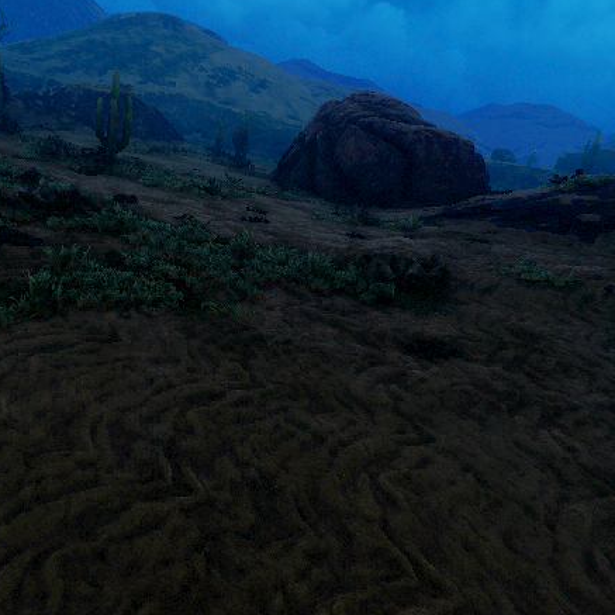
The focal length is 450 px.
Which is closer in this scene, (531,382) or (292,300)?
(531,382)

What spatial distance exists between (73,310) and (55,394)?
1607 millimetres

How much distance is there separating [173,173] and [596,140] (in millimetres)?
49401

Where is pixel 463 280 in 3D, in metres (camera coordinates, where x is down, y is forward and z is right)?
(-0.42, 8.31, 2.67)

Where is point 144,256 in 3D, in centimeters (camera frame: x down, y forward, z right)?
(-71, 628, -235)

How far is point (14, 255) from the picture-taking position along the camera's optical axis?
5.49m

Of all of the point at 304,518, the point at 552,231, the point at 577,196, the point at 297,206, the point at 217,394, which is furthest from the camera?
the point at 297,206

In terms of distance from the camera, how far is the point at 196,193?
44.0ft

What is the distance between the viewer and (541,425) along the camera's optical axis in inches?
165

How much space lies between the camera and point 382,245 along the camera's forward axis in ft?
33.8

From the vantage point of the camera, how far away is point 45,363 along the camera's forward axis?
3315mm

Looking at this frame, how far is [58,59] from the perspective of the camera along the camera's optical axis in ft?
217

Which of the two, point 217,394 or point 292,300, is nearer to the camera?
point 217,394

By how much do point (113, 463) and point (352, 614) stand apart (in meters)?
1.53

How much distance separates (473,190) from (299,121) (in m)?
55.5

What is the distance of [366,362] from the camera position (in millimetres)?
4693

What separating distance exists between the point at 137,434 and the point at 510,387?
374cm

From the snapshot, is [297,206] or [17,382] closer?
[17,382]

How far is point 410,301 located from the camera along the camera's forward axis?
7068 mm

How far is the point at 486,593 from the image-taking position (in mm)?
2298

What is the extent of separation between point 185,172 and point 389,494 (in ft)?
59.8

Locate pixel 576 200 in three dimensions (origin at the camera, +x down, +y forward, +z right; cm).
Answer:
(-278, 1333, 710)

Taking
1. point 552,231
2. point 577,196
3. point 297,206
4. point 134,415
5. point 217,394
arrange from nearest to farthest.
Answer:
point 134,415
point 217,394
point 552,231
point 577,196
point 297,206
